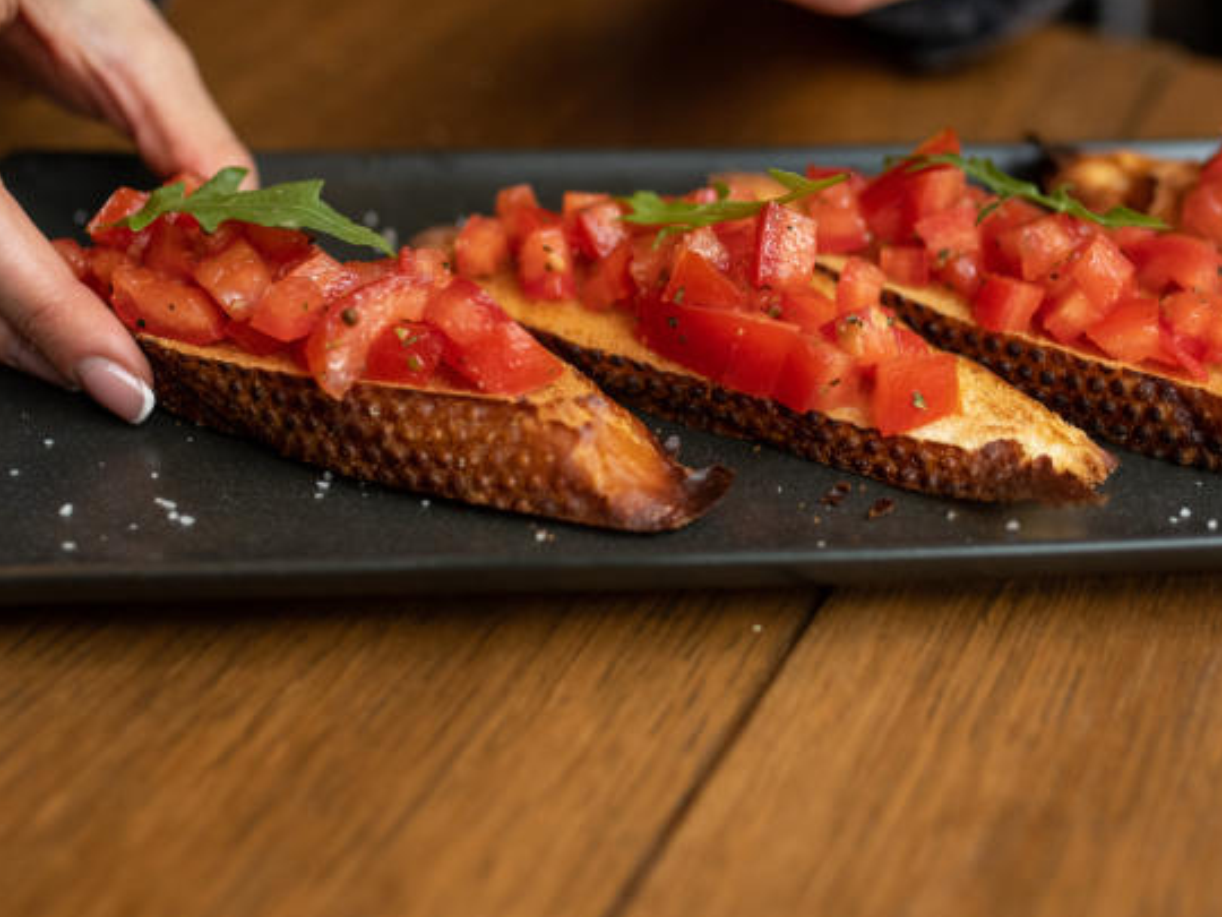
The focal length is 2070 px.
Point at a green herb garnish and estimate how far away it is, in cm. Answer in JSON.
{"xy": [256, 209], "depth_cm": 35.9}
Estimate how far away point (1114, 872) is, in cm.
29.5
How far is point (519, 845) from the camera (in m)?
0.297
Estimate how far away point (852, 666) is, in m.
0.328
